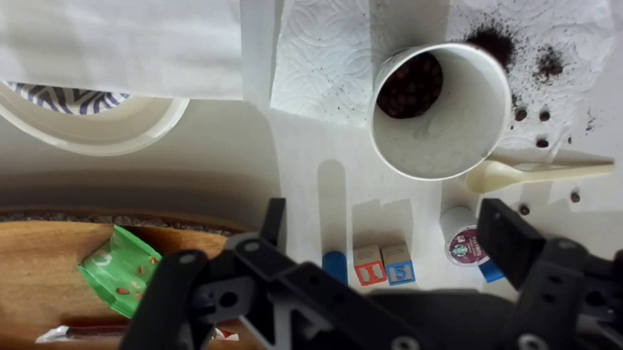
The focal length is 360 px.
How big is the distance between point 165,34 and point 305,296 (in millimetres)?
268

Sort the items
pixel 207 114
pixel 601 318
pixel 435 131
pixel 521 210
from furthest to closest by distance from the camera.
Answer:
pixel 521 210
pixel 207 114
pixel 435 131
pixel 601 318

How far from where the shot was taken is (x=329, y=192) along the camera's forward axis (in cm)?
37.9

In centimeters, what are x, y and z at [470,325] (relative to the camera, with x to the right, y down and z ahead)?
(3.7, 3.5, 8.4)

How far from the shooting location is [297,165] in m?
0.367

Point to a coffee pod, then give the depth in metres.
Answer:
[464, 247], 0.346 metres

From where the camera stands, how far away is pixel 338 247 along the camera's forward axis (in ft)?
1.344

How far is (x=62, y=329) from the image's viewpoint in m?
0.457

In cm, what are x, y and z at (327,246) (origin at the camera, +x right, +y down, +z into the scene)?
(1.5, 8.0, 41.0)

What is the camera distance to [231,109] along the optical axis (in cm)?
34.3

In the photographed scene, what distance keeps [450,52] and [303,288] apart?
8.83 inches

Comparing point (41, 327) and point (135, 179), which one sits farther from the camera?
point (41, 327)

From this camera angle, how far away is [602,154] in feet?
1.141

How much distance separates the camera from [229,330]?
43.6 cm

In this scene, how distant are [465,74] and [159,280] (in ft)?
0.816

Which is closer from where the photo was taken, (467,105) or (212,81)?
(467,105)

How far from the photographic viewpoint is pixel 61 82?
30.4 centimetres

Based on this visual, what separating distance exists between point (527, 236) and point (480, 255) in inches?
9.73

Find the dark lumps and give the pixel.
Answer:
(411, 87)
